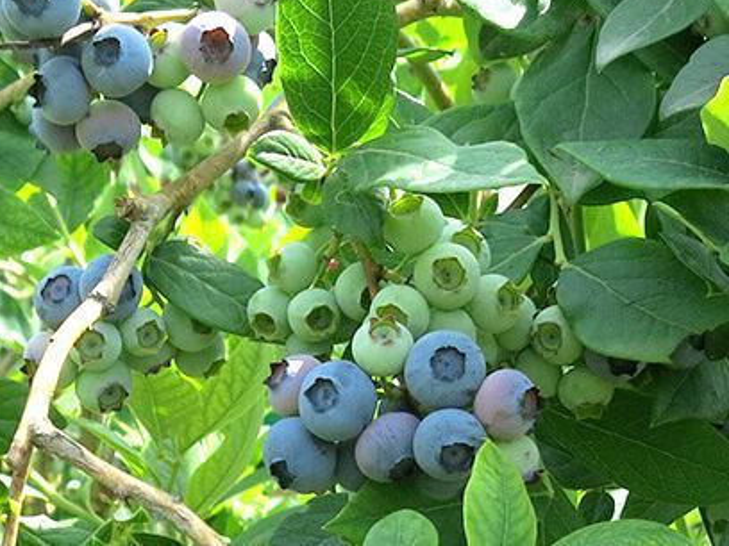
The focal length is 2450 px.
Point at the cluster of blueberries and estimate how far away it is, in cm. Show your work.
Position in the image: (413, 359)
Edges: (274, 366), (642, 366)
Span in the image = 642 − 274 = 368 px
True span ≈ 7.2 cm
Distance = focal length × true span / span in the image = 2450 × 7.2 / 368 = 47.9 cm
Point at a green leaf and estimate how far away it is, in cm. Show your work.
Position in the image: (436, 163)
Edges: (340, 161), (544, 179)
Span in the image = √((544 − 340)² + (179 − 161)²) = 205 px
True span ≈ 4.0 cm
Distance = focal length × true span / span in the image = 2450 × 4.0 / 205 = 47.8 cm
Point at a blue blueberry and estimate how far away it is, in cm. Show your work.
Position in the image: (444, 370)
Edges: (411, 395), (477, 345)
Span in the image = √((477 − 411)² + (395 − 345)²) = 83 px
True span ≈ 1.6 cm
Distance = focal length × true span / span in the image = 2450 × 1.6 / 83 = 47.2 cm
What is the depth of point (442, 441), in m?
0.457
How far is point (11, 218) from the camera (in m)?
0.670
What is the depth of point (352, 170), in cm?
49.6
